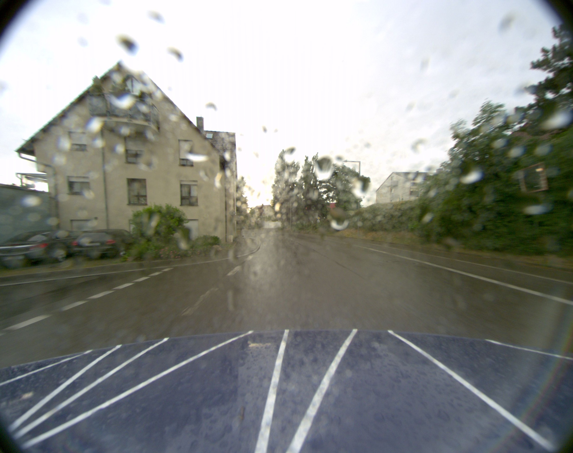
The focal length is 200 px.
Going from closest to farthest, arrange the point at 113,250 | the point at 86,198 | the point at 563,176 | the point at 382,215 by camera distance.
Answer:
the point at 563,176 → the point at 113,250 → the point at 86,198 → the point at 382,215

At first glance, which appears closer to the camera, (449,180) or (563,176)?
(563,176)

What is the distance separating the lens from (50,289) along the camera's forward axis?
20.5 feet

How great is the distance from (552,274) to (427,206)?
647cm

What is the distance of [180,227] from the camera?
12026mm

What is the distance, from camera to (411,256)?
10.2m

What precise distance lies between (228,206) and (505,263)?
57.3 feet

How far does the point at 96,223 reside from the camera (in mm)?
13156

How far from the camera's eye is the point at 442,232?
430 inches

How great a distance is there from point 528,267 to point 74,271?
54.9 feet

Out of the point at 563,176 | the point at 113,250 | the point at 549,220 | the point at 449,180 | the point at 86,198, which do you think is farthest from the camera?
the point at 86,198

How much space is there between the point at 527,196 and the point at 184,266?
1359 centimetres

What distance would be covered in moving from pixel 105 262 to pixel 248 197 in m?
23.9

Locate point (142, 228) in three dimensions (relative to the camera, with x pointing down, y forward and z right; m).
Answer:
(0.00, 10.59, -7.66)

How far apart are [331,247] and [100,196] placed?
1583cm

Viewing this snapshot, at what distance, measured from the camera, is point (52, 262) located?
353 inches

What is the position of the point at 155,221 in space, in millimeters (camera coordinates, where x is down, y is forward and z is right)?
(-389, 10943, -7202)

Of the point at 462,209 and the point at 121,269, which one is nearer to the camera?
the point at 121,269

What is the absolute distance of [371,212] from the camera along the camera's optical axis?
67.9 ft

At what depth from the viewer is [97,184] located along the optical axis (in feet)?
42.6

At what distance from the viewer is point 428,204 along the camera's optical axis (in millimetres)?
11780

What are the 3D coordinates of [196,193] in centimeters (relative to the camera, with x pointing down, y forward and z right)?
(-252, 1458, -659)

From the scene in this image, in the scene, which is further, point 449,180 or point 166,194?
point 166,194
